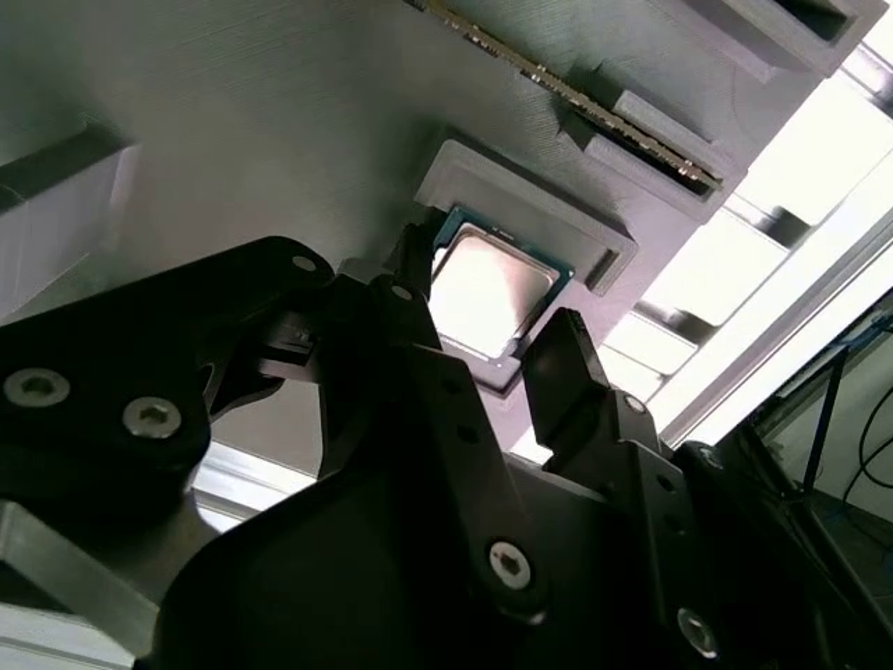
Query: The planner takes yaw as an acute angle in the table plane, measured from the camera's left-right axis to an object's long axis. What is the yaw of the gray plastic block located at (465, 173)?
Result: Approx. 28°.
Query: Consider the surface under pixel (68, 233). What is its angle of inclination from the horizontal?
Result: Approx. 90°.
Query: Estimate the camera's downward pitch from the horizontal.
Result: Approx. 56°.
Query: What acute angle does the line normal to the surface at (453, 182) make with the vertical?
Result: Approx. 10°.
